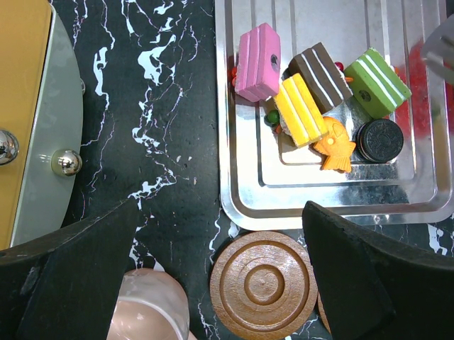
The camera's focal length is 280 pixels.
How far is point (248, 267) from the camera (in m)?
0.275
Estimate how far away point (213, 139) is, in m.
0.292
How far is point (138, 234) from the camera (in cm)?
28.1
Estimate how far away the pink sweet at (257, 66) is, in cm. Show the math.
Physical size ≈ 7.1 cm
Endpoints: (255, 101), (260, 24)
Size in the image = √((260 − 255)² + (101 − 24)²) = 77 px
Distance = focal length × physical size ÷ size in the image = 280 × 7.1 ÷ 77 = 25.8 cm
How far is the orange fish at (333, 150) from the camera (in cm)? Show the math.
Physical size ≈ 4.8 cm
Endpoints: (330, 168), (339, 122)
Size in the image = √((339 − 330)² + (168 − 122)²) = 47 px
Distance = focal length × physical size ÷ size in the image = 280 × 4.8 ÷ 47 = 28.6 cm
